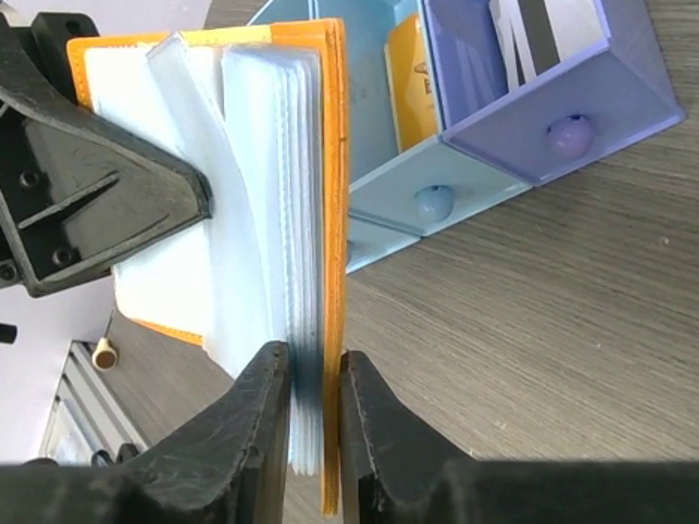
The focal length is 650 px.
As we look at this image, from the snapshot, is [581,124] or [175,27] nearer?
[581,124]

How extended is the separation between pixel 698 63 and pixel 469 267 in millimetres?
139

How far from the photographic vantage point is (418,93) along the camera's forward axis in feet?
1.22

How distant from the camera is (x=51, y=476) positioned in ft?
0.11

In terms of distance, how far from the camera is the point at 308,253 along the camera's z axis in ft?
0.45

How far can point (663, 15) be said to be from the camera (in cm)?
30.0

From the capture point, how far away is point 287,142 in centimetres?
13.2

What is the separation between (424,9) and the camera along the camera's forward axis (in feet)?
1.00

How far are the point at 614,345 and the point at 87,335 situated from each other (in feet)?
2.07

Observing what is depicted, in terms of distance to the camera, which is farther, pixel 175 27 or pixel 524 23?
pixel 175 27

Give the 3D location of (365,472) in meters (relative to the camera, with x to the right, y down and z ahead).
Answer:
(0.002, 0.026, 0.079)

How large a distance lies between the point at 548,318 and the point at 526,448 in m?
0.06

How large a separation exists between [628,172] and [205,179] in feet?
0.66

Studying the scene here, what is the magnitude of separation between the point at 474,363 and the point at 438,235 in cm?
7.8

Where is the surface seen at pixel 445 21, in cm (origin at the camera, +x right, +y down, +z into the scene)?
(4.5, -11.4, 31.2)

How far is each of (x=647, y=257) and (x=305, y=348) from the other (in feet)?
0.65

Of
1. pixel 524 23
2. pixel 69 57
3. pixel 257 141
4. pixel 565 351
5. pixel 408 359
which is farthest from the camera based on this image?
pixel 408 359

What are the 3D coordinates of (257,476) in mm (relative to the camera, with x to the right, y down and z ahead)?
(-12, 27, 80)

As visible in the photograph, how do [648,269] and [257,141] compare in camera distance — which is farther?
[648,269]

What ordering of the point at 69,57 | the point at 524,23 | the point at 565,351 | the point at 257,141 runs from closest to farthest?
the point at 257,141 < the point at 69,57 < the point at 565,351 < the point at 524,23

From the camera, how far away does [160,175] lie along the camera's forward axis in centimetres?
19.1

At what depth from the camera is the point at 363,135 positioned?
36.5 centimetres

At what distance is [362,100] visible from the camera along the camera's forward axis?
373 millimetres
